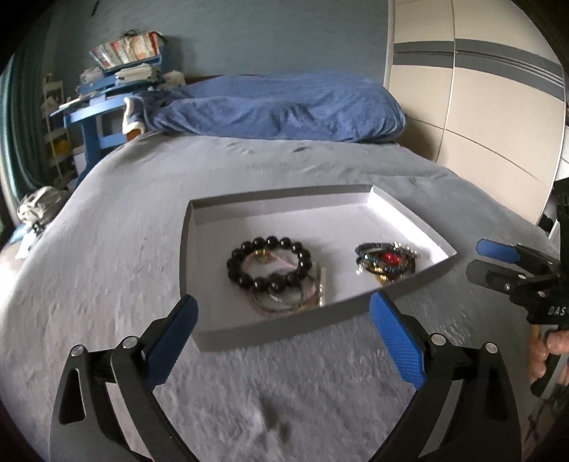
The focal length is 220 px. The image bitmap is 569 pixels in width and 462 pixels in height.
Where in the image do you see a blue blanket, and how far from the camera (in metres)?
(277, 107), 0.873 metres

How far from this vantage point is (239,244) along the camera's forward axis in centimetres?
25.1

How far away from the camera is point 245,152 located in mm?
588

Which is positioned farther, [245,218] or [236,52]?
[236,52]

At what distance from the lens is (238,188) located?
1.277 feet

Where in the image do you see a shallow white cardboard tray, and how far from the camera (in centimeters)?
(398,213), 30.1 centimeters

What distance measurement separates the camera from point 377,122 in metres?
0.864

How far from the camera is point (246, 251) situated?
0.751 feet

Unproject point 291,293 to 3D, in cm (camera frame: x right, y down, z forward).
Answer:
(0.6, 5.4, 19.7)

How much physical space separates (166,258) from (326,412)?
0.219 m

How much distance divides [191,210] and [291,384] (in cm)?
22.7

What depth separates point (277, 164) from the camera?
514 millimetres

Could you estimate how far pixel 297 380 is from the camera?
0.130 meters

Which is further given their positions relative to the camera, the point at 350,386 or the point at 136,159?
the point at 136,159

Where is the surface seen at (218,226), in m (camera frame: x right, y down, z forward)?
(-0.086, -0.010, 0.275)

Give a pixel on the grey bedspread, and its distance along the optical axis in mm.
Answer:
(142, 231), 260 mm

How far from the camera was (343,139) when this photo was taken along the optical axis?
916mm

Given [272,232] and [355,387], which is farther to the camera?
[272,232]

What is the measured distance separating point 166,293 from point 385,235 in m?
0.282

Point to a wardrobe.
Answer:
(480, 89)

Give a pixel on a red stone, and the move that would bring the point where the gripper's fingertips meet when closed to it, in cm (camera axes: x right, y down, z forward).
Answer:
(393, 258), offset (12.2, -0.8, 9.2)

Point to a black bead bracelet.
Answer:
[245, 251]

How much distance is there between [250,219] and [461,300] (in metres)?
0.293
